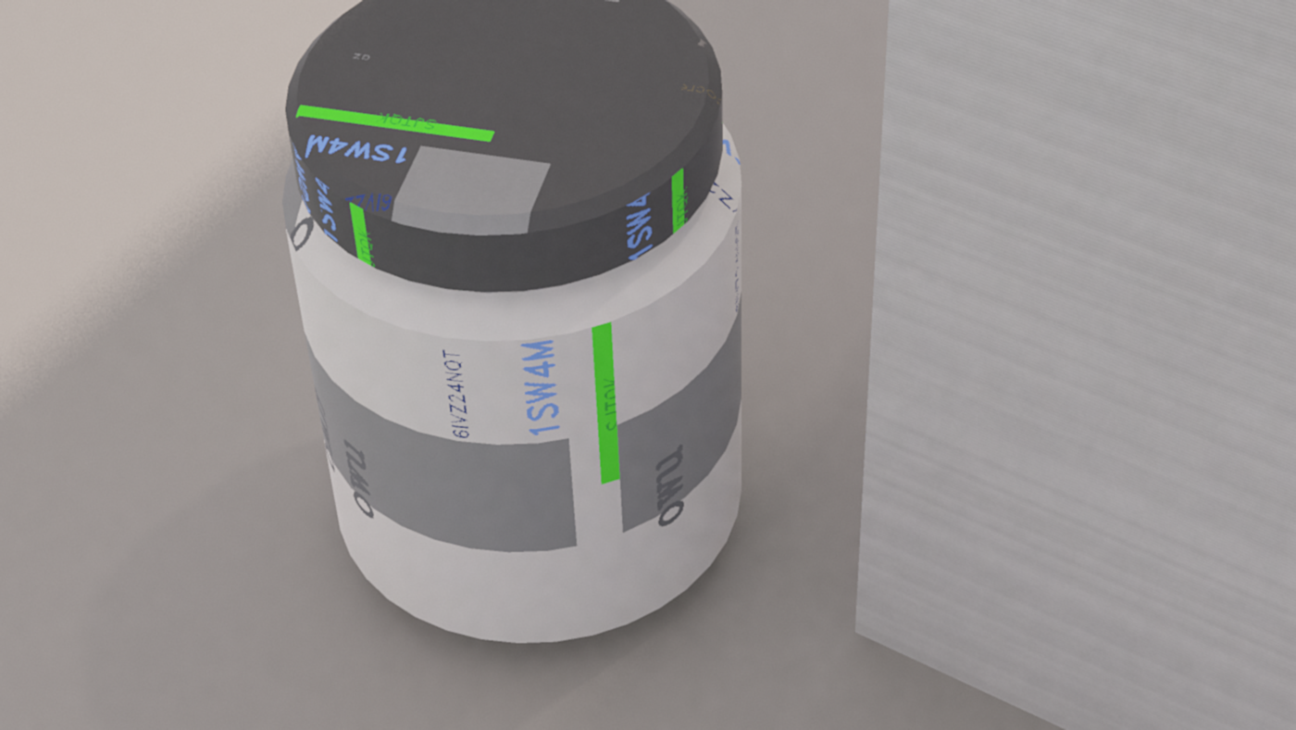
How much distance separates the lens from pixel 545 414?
14.00 inches

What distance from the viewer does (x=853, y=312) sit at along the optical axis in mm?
456

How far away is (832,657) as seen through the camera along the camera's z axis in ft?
1.303

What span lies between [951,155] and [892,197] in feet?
0.046

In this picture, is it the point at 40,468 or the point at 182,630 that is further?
the point at 40,468

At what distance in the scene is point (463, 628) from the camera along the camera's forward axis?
1.292 ft

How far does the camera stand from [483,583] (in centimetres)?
38.4

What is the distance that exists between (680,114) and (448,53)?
0.039 meters

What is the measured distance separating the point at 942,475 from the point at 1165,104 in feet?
0.283

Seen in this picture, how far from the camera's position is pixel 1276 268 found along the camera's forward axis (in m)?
0.301

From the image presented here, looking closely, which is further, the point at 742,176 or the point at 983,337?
the point at 742,176

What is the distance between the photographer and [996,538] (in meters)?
0.365

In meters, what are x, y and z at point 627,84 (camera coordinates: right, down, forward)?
(-0.003, -0.042, 0.353)

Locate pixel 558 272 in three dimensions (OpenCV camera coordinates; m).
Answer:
(-0.013, -0.013, 0.340)

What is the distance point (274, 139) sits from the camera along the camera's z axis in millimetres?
498

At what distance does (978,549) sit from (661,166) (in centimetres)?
8.1

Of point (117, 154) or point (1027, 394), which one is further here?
point (117, 154)
